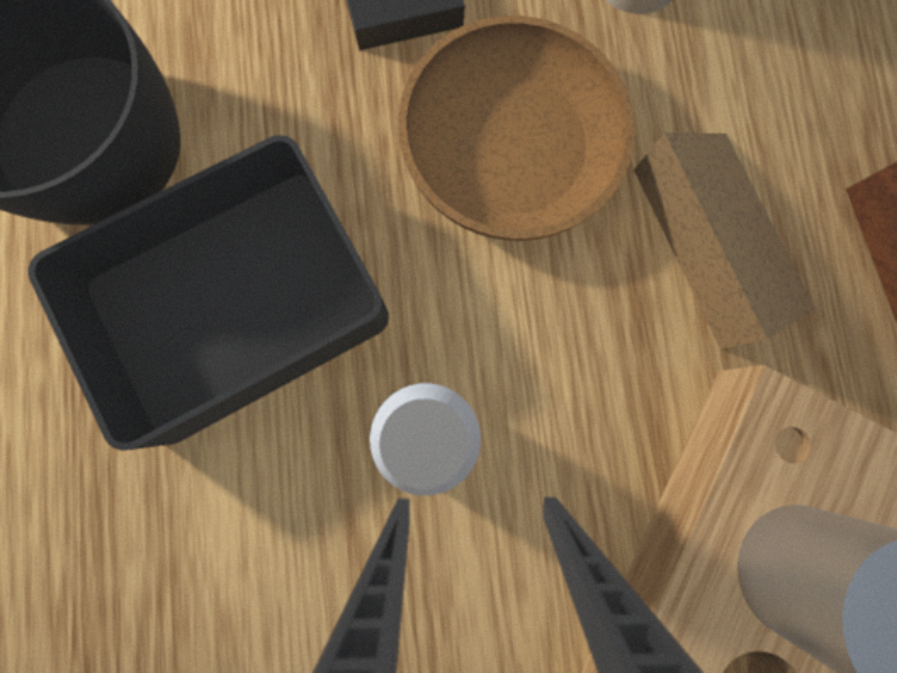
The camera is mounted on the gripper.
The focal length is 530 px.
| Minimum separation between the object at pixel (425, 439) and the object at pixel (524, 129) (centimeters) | 8 |
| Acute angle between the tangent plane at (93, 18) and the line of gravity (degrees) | 6 |
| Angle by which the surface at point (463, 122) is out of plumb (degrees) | 90 |
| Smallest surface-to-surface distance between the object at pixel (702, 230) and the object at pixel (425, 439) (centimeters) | 14 |
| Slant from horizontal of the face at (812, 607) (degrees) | 90 |
